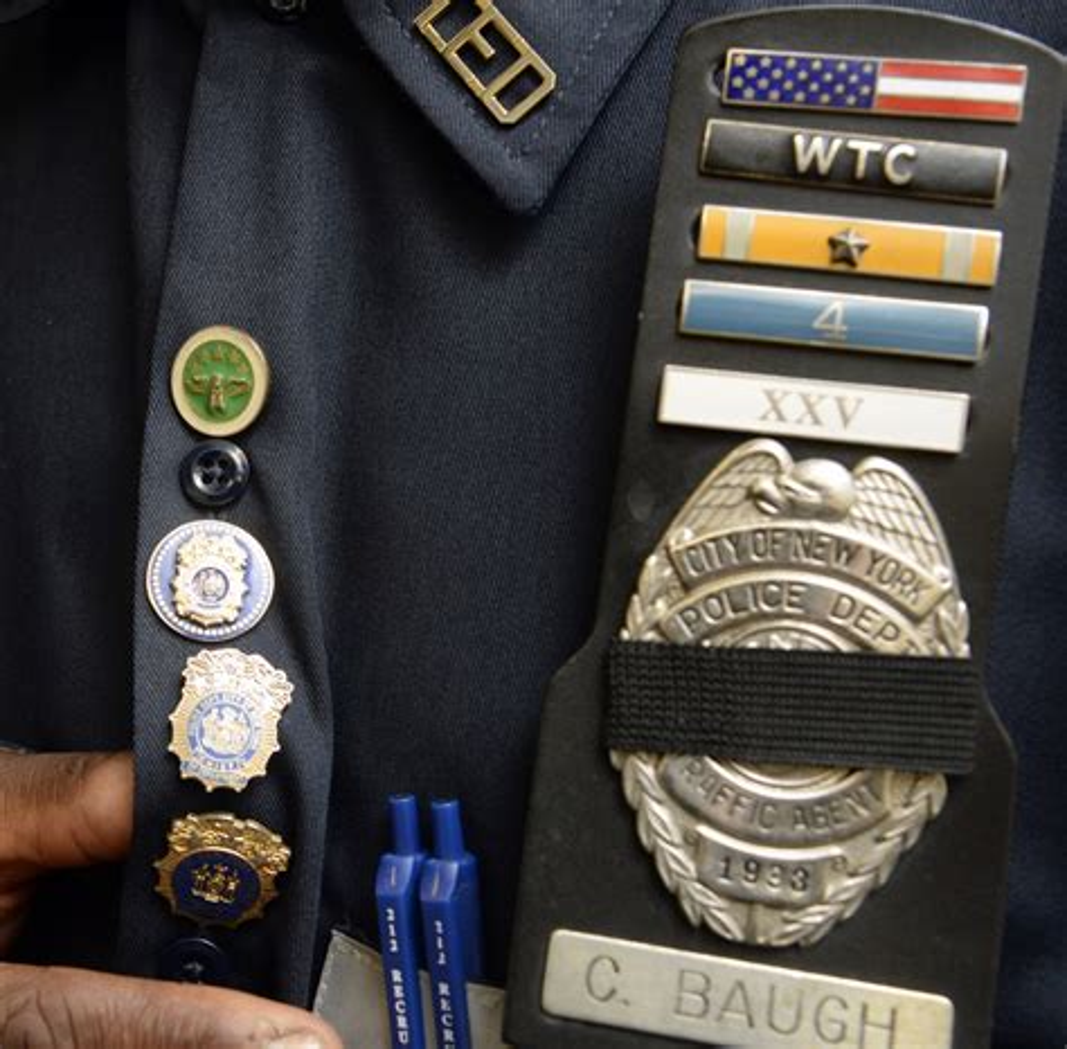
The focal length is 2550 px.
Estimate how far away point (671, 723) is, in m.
0.333
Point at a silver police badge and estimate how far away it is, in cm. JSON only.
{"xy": [816, 602], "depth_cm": 33.0}
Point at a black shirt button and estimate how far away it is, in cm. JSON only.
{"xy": [194, 962], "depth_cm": 37.1}
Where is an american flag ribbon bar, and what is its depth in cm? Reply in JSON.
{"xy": [874, 86], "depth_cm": 33.2}
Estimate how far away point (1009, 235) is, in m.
0.329
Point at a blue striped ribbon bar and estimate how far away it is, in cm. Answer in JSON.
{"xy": [834, 320], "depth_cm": 33.1}
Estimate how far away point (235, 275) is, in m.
0.367
